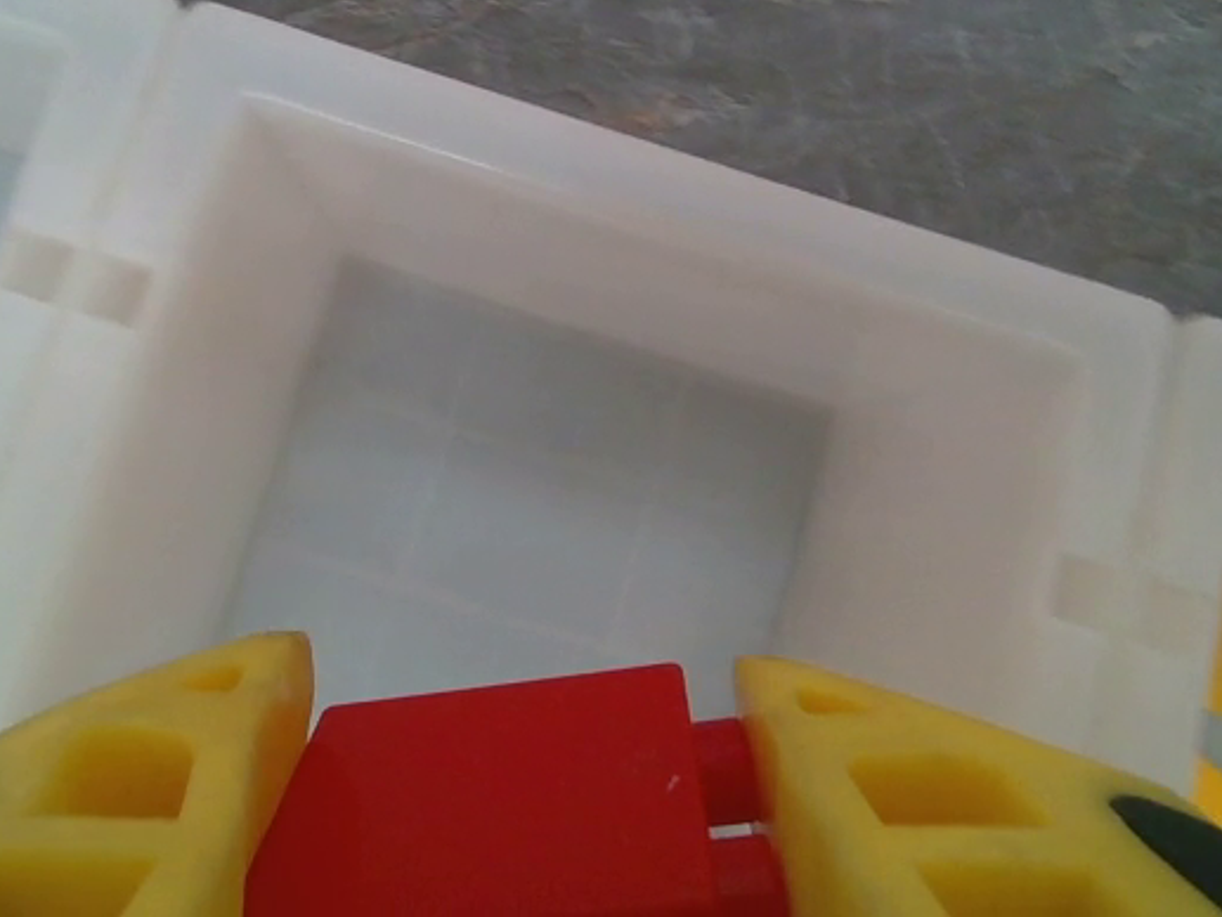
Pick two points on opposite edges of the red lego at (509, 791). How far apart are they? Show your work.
Real span ≈ 3.1 cm
Endpoints: (289, 791), (705, 791)
Span in pixels = 705 - 289 = 416 px
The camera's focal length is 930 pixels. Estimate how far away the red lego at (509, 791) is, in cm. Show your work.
Distance = focal length * real span / span in pixels = 930 * 3.1 / 416 = 6.9 cm
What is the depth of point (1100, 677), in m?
0.100
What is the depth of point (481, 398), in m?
0.176
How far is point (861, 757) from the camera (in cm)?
6.9
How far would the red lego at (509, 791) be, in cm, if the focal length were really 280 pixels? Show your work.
Distance = focal length * real span / span in pixels = 280 * 3.1 / 416 = 2.1 cm
